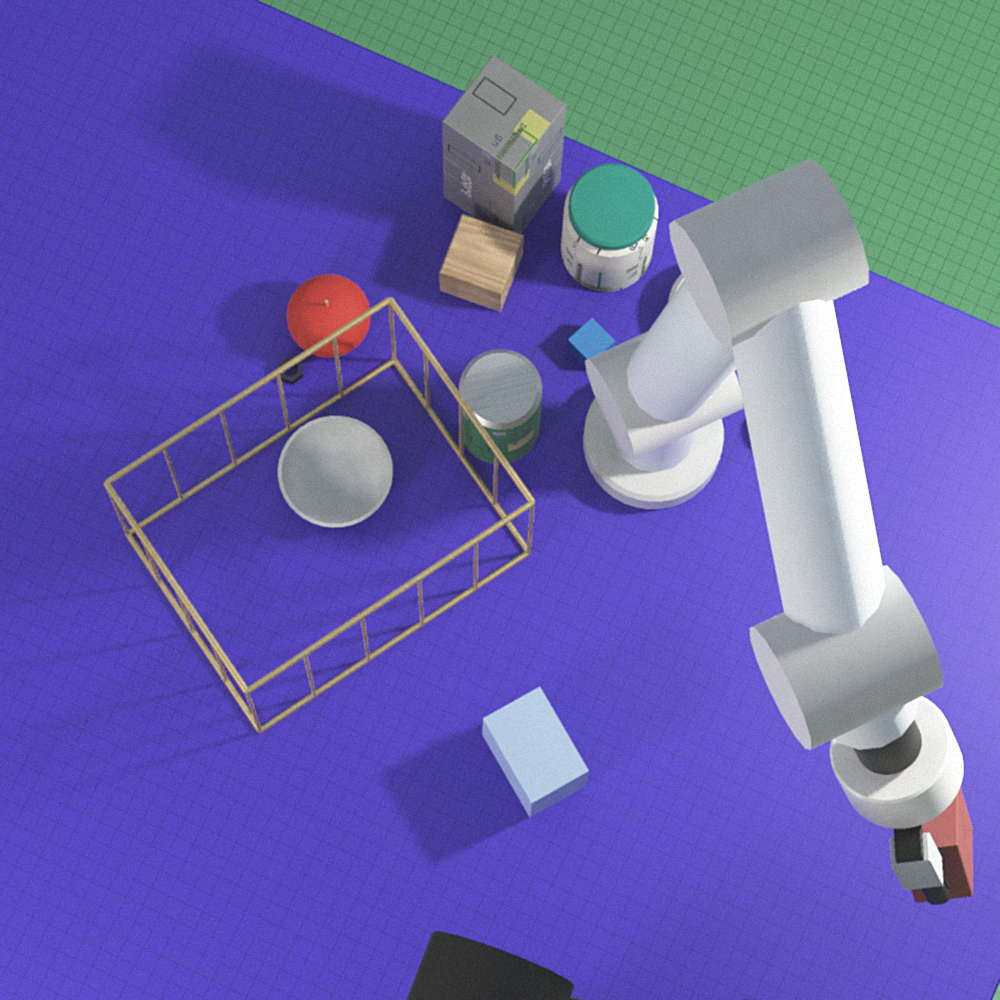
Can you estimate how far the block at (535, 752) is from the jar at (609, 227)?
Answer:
Approximately 0.42 meters.
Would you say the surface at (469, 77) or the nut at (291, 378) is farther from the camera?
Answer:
The surface at (469, 77) is the farther one.
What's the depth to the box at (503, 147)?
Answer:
The depth is 2.78 meters.
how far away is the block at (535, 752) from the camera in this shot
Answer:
It's roughly 2.78 meters from the lens.
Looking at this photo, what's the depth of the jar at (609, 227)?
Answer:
That's 2.83 meters.
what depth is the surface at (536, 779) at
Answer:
It's roughly 2.78 meters from the lens.
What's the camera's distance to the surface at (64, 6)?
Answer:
The surface at (64, 6) sits about 3.00 meters away.
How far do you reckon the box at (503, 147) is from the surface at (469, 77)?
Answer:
That's roughly 0.99 meters.
